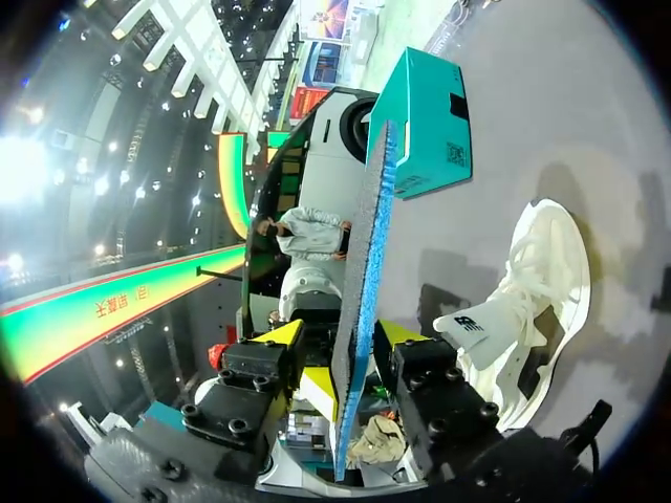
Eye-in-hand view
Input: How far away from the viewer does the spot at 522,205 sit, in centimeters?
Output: Maybe 23.2cm.
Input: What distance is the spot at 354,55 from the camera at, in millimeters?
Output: Maybe 4379mm.
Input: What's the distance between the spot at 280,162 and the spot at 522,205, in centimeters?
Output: ~270.7cm
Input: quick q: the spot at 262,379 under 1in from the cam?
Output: No
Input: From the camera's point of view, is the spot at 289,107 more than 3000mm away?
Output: Yes
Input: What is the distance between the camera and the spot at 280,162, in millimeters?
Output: The spot at 280,162 sits about 2574mm away.
